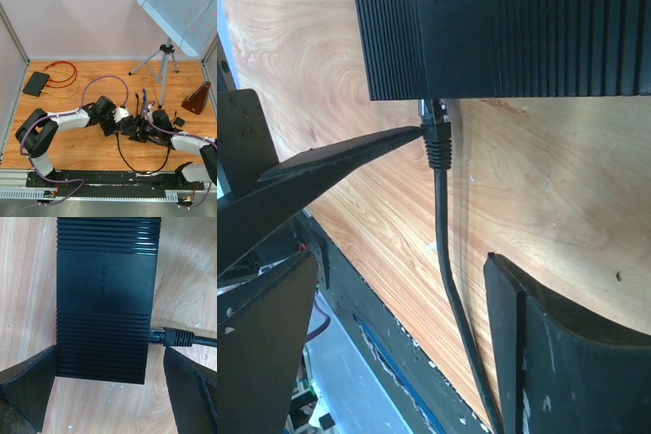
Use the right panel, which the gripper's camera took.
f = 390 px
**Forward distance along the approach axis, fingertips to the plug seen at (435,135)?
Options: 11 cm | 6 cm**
6 cm

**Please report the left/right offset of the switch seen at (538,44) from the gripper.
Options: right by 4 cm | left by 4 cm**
right by 4 cm

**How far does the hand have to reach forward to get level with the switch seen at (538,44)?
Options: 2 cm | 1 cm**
2 cm

